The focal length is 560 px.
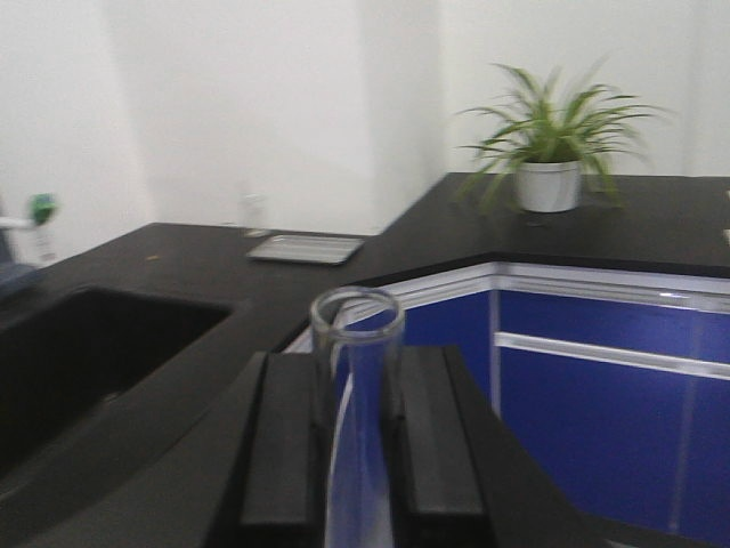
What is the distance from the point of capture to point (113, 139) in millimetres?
1522

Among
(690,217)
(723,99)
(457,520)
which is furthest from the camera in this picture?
(723,99)

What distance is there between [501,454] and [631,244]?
1247 millimetres

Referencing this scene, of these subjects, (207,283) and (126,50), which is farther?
(126,50)

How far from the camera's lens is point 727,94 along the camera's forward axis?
1.576 metres

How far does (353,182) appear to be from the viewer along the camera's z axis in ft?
4.441

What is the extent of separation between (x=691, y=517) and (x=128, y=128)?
5.611ft

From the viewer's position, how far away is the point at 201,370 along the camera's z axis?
86.3 cm

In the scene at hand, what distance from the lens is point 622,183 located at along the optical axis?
65.09 inches

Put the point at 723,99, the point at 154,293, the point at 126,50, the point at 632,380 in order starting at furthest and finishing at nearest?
the point at 723,99, the point at 126,50, the point at 632,380, the point at 154,293

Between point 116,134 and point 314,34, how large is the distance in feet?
2.089

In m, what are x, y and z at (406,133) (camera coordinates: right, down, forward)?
(0.148, -0.327, 1.543)

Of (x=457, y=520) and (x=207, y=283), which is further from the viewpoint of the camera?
(x=207, y=283)

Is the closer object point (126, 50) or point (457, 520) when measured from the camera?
point (457, 520)

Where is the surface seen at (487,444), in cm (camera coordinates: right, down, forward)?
(2.0, 2.8, 8.4)

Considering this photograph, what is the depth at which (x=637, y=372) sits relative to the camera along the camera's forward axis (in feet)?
4.017

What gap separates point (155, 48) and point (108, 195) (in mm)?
405

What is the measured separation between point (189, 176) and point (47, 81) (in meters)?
0.398

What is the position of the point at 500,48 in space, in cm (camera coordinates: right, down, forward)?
(46.2, -64.0, 177.5)

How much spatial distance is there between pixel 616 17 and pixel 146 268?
4.765ft

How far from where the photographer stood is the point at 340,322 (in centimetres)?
11.1

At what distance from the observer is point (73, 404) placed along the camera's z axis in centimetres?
118.7

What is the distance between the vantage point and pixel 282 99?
1.347 m
